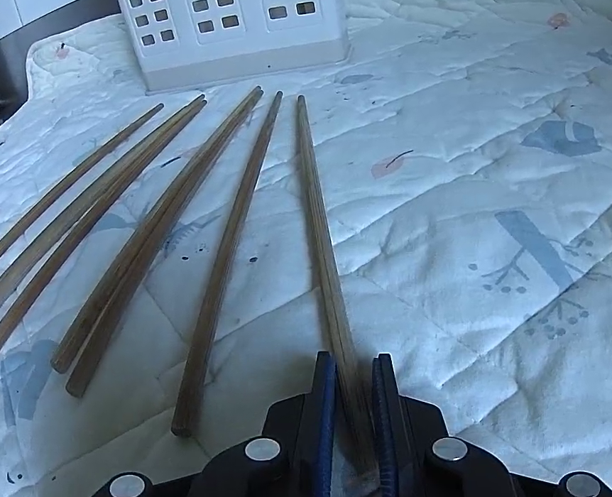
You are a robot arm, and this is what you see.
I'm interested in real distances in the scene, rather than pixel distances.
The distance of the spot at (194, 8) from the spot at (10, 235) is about 8.8 inches.
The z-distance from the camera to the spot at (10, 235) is 9.4 inches.
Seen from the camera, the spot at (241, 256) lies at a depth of 7.0 inches.
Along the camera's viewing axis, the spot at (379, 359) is 4.4 inches out.
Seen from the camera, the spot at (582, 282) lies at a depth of 5.2 inches.
